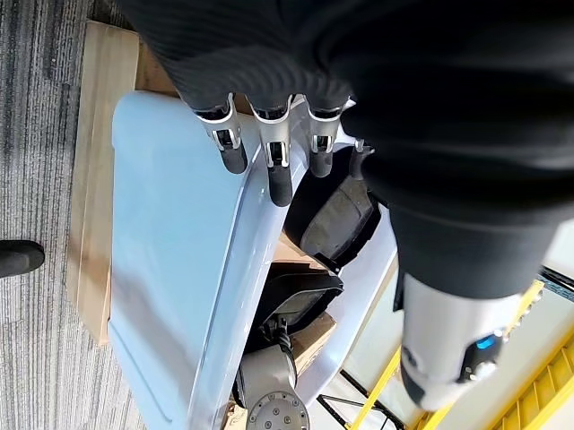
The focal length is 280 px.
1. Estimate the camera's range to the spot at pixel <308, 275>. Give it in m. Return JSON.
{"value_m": 0.416}
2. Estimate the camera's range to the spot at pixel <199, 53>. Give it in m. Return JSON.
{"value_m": 0.072}
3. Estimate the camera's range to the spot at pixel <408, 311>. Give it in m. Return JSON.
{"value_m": 0.079}
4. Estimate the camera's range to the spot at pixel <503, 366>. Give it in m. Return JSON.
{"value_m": 1.457}
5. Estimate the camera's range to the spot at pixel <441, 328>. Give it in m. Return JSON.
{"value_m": 0.073}
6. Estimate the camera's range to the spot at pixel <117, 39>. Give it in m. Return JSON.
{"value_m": 0.438}
